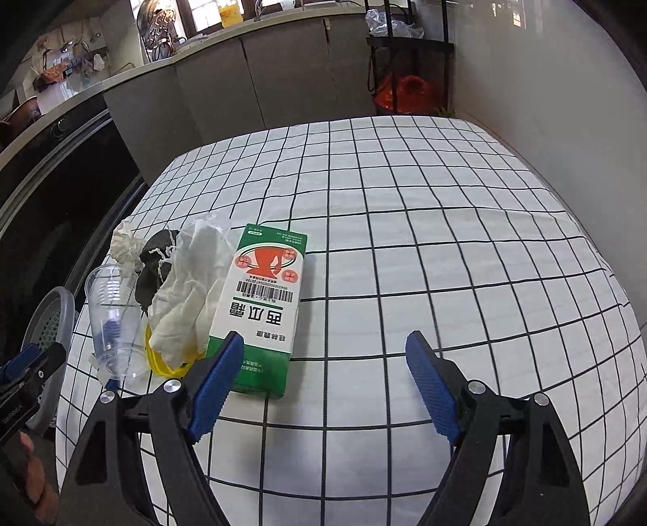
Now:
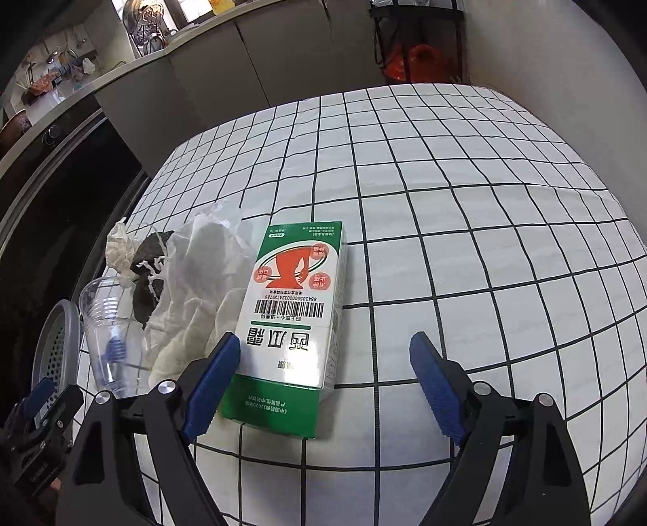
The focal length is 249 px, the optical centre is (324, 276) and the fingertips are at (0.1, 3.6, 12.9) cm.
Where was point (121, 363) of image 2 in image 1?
[116, 340]
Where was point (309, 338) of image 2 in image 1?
[282, 316]
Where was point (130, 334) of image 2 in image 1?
[125, 318]
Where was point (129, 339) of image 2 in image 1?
[124, 323]
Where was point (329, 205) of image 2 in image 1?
[303, 221]
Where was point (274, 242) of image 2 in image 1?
[253, 239]
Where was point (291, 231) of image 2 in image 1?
[267, 233]
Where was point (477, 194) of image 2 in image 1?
[428, 216]
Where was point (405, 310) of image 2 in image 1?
[354, 304]
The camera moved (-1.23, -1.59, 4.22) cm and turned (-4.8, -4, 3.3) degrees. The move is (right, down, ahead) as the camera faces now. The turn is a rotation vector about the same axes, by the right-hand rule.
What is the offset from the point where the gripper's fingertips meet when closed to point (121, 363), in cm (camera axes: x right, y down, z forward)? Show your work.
In image 1: (116, 340)
Lens distortion: noticeable, but triangulation still works here
Without the rotation = (116, 340) rotated by (4.8, 4, -3.3) degrees = (151, 326)
Disparity in y = 326 - 363 = -37 px
Pixels from centre = 326 - 276 = 50 px
Depth = (focal length · move down - pixels from centre · move ahead) / disparity = (249 · (-1.59) - 50 · 4.22) / (-37) = (-395.91 - 211) / (-37) = -606.91 / (-37) = 16.4 cm
Right of the camera ≈ -19.1 cm
Down from the camera ≈ 8.1 cm
Offset = (right, down, depth) - fingertips = (-19.1, 8.1, 16.4) - (0.1, 3.6, 12.9) = (-19.2, 4.5, 3.5) cm
Would closing now pinch that exact spot? no
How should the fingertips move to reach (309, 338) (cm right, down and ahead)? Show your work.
In image 1: (282, 316)
Lens distortion: small
Without the rotation = (282, 316) rotated by (4.8, 4, -3.3) degrees = (302, 296)
Disparity in y = 296 - 338 = -42 px
Pixels from centre = 296 - 276 = 20 px
Depth = (focal length · move down - pixels from centre · move ahead) / disparity = (249 · (-1.59) - 20 · 4.22) / (-42) = (-395.91 - 84.4) / (-42) = -480.31 / (-42) = 11.4 cm
Right of the camera = (x - centre x) · depth / focal length = (309 - 324) · 11.4 / 249 = -0.7 cm
Down from the camera = (y - centre y) · depth / focal length = (338 - 276) · 11.4 / 249 = 2.8 cm
Offset = (right, down, depth) - fingertips = (-0.7, 2.8, 11.4) - (0.1, 3.6, 12.9) = (-0.8, -0.8, -1.5) cm
Would closing now pinch that exact spot? maybe
